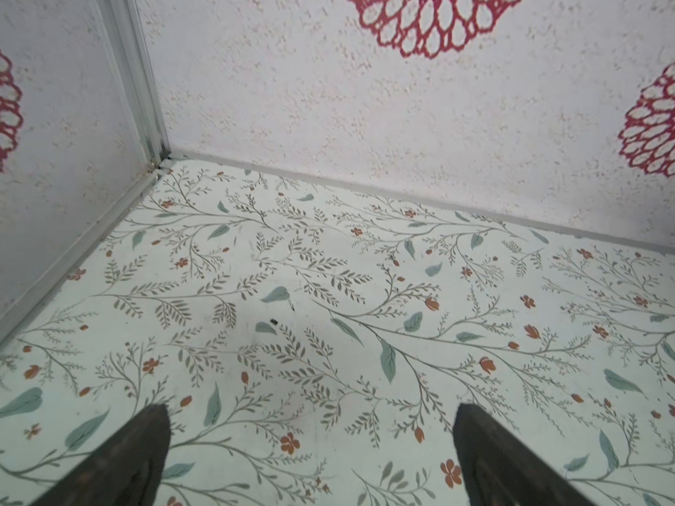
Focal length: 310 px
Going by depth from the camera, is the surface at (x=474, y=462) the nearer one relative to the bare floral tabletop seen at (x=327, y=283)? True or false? true
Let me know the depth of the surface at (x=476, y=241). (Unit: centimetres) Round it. about 44 centimetres
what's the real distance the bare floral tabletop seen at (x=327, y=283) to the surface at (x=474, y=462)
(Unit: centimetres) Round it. about 26 centimetres
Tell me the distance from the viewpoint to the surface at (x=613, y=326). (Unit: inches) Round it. about 15 inches
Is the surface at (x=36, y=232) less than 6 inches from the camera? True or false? false
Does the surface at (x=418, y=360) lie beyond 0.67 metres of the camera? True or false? false
